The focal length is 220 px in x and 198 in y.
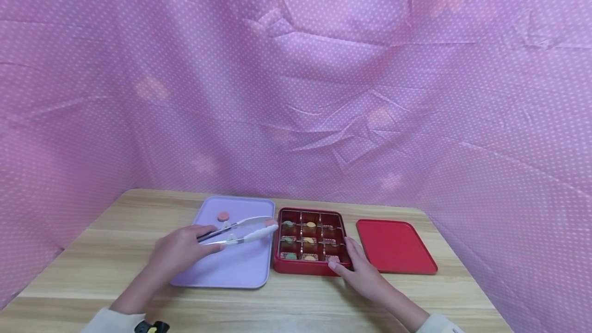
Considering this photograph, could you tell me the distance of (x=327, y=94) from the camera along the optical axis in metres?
0.57

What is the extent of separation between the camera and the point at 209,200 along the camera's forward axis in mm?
694

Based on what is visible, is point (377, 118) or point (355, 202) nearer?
point (377, 118)

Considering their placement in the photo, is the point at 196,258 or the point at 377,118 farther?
the point at 377,118

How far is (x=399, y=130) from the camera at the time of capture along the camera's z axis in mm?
648

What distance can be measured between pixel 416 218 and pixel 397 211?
61 millimetres

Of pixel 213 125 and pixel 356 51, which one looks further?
pixel 213 125

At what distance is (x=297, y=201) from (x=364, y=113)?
38.1cm

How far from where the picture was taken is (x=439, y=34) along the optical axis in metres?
0.52

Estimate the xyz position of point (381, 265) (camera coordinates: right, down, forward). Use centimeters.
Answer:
(21.0, 28.0, 56.9)

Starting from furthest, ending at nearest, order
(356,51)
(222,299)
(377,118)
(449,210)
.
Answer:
(449,210)
(377,118)
(356,51)
(222,299)

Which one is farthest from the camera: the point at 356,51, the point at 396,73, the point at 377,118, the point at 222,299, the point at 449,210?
the point at 449,210

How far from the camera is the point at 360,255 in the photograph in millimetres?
521

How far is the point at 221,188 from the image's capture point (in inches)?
29.11

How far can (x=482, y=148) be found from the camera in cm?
59.6

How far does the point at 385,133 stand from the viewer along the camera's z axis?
2.135 feet

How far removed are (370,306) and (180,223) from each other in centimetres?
52.4

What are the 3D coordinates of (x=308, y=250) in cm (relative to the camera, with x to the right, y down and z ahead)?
(2.2, 24.5, 59.0)

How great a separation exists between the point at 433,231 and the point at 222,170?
696 millimetres

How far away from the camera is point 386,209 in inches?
31.17

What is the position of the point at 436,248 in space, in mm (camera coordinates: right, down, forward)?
(396, 262, 643)

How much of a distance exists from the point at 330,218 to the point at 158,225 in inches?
18.92

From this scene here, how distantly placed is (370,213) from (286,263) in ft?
1.18
